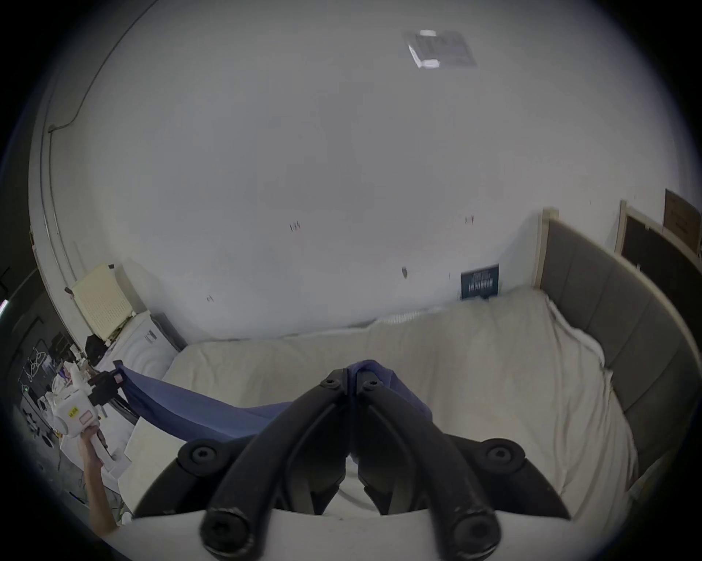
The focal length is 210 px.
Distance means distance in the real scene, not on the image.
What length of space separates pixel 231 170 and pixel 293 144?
26.3 centimetres

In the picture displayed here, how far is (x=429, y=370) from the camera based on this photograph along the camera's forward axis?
553 mm

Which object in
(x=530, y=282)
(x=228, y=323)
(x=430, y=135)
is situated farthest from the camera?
(x=228, y=323)

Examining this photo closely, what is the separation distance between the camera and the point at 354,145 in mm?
557

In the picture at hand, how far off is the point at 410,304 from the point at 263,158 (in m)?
0.792

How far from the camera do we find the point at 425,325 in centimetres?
72.3

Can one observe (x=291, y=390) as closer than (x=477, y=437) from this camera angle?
No

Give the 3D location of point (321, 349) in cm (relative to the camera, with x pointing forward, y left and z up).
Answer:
(77.2, 11.2, -26.6)

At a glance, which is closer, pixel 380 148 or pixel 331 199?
pixel 380 148

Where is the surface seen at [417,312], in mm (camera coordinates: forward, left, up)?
(799, -268, -127)

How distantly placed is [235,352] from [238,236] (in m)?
0.567

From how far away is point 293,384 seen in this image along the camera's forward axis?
0.650m

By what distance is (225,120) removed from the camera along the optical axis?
1.683 feet

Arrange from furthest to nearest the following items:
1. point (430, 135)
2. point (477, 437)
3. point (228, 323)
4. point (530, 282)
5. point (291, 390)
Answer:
point (228, 323), point (530, 282), point (291, 390), point (430, 135), point (477, 437)

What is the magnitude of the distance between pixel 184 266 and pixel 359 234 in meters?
0.932

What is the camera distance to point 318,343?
2.657ft

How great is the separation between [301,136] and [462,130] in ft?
1.700

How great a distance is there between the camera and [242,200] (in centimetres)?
67.5

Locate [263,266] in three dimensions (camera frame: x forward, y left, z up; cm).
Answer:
(81.6, 36.6, 5.9)

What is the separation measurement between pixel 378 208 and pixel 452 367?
553 millimetres

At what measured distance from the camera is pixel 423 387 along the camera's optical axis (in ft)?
1.675

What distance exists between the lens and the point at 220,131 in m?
0.535

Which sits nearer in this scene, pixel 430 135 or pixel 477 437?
pixel 477 437
